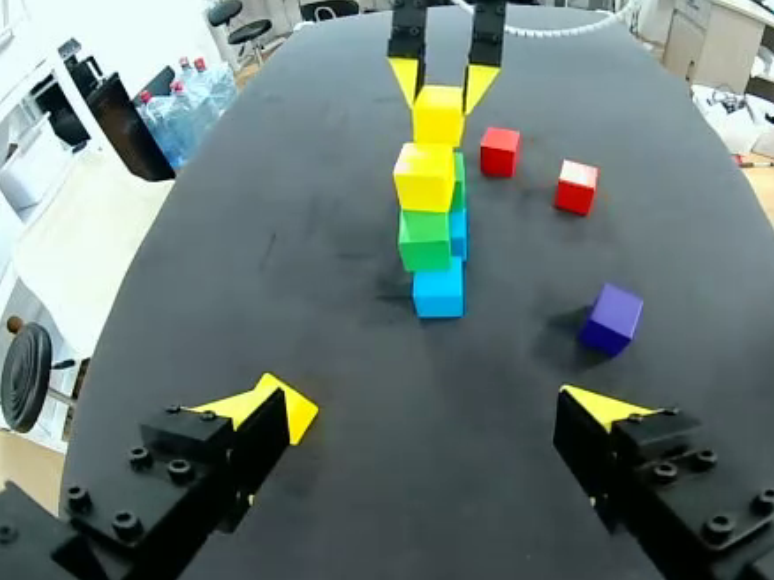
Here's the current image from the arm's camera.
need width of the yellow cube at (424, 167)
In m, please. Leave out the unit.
0.033

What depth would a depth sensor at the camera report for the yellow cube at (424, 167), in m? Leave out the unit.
0.208

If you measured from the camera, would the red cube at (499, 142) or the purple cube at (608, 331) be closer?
purple cube

